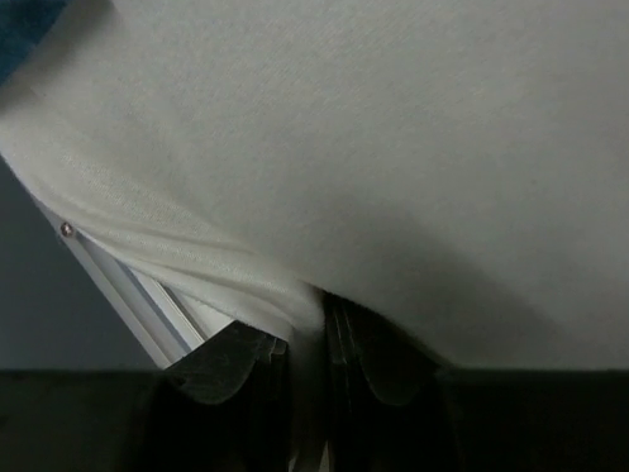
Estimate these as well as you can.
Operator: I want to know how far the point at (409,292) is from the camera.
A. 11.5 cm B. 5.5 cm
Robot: A
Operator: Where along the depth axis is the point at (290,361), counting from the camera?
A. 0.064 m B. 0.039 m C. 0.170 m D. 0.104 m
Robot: D
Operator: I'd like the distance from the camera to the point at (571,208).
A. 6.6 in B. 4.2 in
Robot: B
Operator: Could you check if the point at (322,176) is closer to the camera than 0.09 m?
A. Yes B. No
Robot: B
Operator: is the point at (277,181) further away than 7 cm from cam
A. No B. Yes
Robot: B
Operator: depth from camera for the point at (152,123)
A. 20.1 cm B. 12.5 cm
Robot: B
